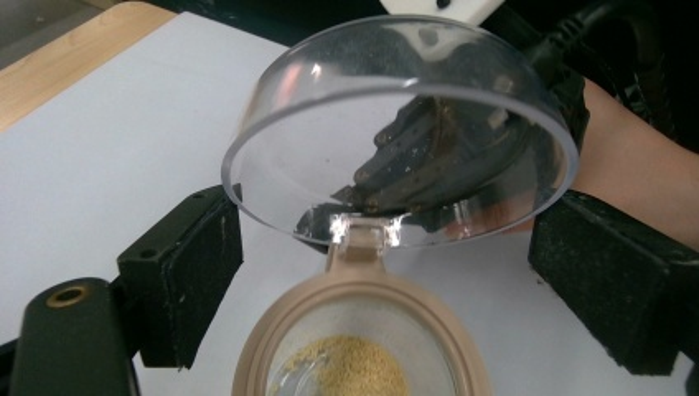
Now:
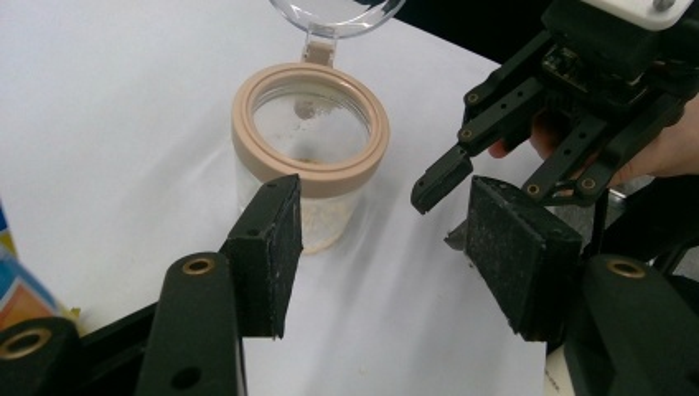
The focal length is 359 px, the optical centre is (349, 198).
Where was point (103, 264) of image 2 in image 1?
out of view
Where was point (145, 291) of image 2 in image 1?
out of view
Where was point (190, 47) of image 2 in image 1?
[203, 174]
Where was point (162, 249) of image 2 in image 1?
out of view
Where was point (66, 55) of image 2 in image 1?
[59, 204]
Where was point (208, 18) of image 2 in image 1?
[225, 132]
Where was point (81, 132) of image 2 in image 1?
hidden
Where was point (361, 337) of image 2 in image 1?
out of view
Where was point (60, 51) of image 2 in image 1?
[52, 201]
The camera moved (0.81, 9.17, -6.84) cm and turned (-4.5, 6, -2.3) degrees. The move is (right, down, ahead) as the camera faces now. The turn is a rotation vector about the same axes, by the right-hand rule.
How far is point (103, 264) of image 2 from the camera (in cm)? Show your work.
Match in image 1: out of view, so can't triangulate
Depth by eye ~ 21.2 cm
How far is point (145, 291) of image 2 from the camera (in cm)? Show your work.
Match in image 1: out of view, so can't triangulate
Depth by eye ~ 21.0 cm
